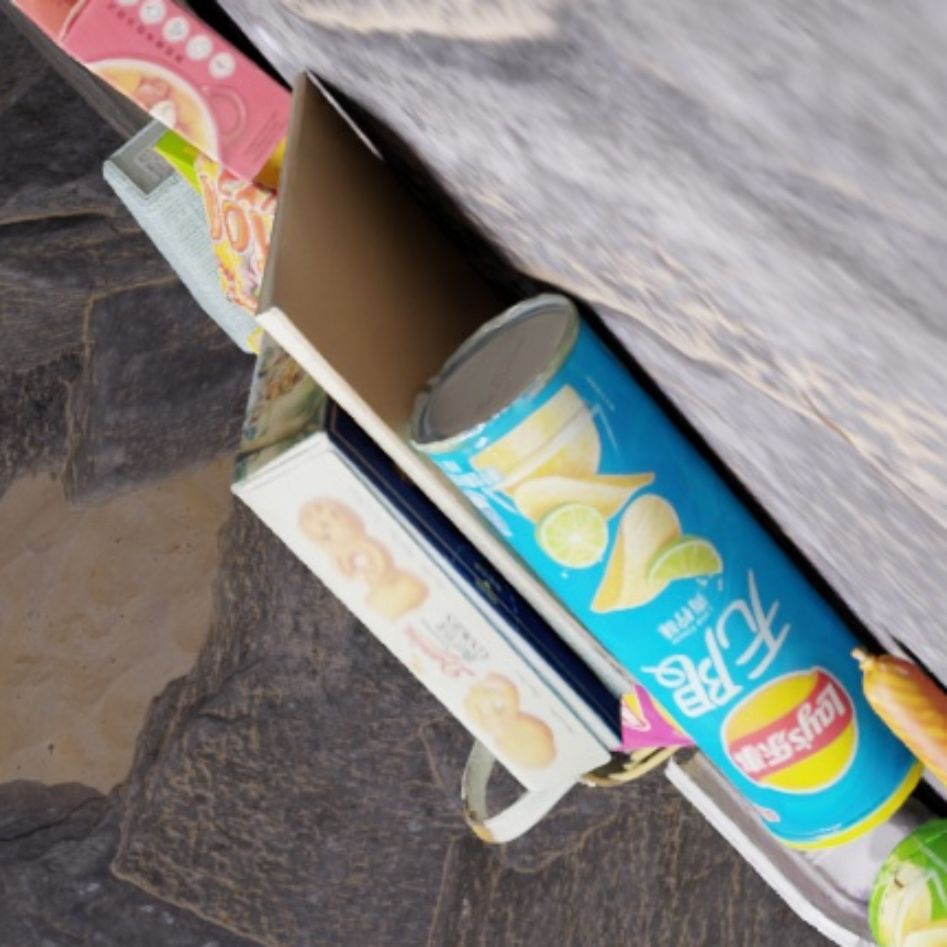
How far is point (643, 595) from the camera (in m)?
0.651
